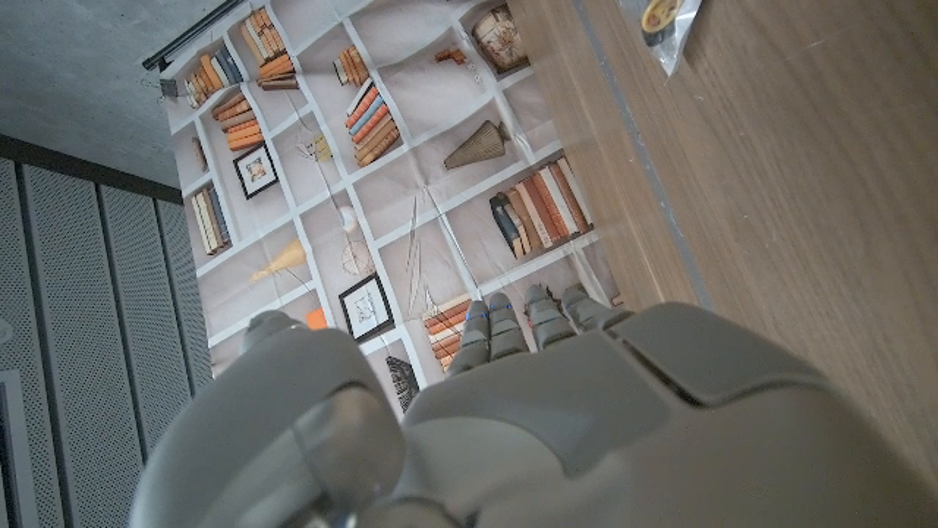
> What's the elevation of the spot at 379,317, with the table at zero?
0.436 meters
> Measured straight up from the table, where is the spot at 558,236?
0.063 meters
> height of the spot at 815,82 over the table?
0.000 meters
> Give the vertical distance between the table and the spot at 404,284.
0.367 meters
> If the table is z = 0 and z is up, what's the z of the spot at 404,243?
0.345 meters
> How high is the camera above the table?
0.157 meters
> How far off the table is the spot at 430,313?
0.333 meters
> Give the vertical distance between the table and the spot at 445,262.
0.277 meters
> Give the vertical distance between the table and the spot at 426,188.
0.269 meters
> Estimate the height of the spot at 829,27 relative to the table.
0.000 meters
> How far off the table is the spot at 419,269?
0.330 meters
